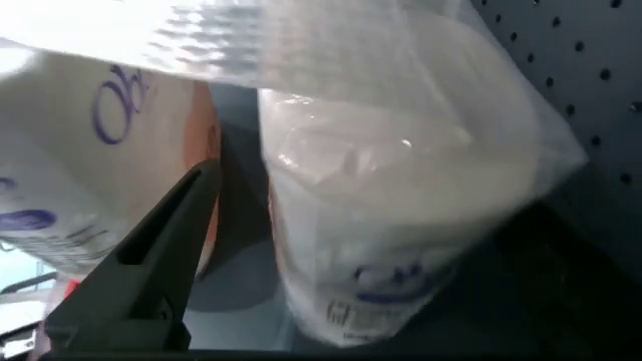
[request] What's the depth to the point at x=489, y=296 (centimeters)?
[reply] 20.9
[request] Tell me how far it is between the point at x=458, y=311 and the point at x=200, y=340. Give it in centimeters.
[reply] 15.4
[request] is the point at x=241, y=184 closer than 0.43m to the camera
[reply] yes
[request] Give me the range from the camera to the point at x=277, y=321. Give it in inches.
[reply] 7.5
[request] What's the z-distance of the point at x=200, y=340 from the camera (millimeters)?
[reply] 183
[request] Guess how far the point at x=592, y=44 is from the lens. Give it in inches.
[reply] 7.7
